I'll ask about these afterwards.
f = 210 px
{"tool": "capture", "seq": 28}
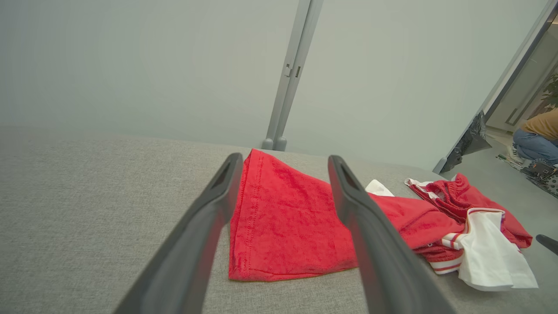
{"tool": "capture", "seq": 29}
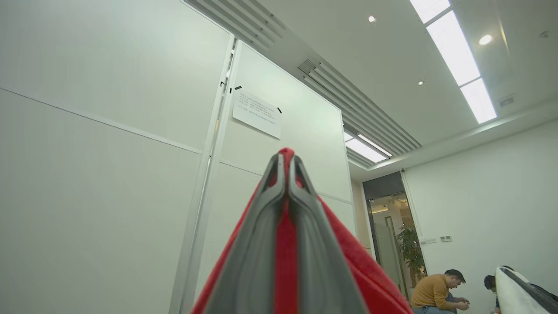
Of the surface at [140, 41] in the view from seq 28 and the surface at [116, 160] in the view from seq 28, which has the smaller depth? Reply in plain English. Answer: Looks like the surface at [116, 160] in the view from seq 28.
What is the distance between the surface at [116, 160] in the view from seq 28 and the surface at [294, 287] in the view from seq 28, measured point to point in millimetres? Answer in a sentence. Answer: That's roughly 280 mm.
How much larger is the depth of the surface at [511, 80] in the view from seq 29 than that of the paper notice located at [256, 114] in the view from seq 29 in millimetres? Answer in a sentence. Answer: Depth difference is 1032 mm.
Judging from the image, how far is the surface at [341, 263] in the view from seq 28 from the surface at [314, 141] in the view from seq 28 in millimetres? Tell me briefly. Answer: Looks like 625 mm.
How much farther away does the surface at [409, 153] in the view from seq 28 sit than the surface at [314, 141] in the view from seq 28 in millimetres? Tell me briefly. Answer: Something like 183 mm.
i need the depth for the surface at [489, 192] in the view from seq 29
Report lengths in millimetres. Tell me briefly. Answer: 2743 mm from the camera.
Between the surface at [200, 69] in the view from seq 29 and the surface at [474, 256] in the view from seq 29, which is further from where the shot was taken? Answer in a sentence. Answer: The surface at [474, 256] in the view from seq 29 is further.
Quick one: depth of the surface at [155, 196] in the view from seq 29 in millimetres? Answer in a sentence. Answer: I'd say 685 mm.
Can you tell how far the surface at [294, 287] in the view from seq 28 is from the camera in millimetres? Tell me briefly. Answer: 200 mm.
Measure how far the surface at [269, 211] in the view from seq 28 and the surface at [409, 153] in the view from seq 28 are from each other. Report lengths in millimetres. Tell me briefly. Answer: About 1000 mm apart.
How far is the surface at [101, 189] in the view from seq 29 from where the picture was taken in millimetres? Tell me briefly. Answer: Depth: 604 mm.
